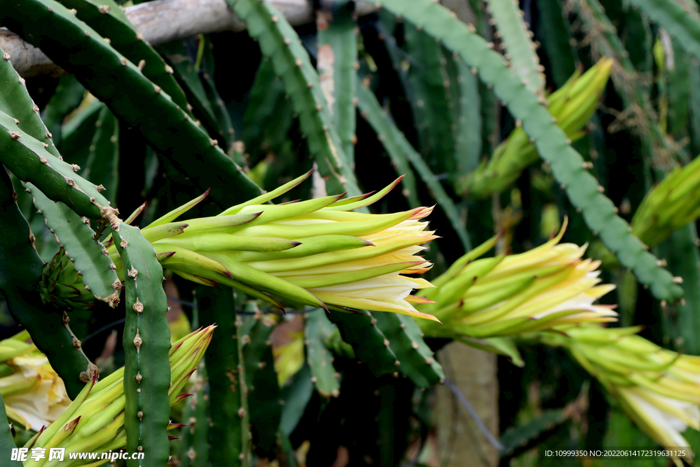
From this photo, how wide is the yellow-green flower bud at (x=300, y=251), in centimeters? Tell me briefly.
About 8.1 centimeters across.
closer to camera: the curved cactus stem at (x=411, y=156) or the yellow-green flower bud at (x=300, y=251)? Tell me briefly.
Should be the yellow-green flower bud.
camera to the thin wire at (x=474, y=415) distance pls
I need it in centimeters. Tell me briefly.
Its depth is about 73.3 centimeters.
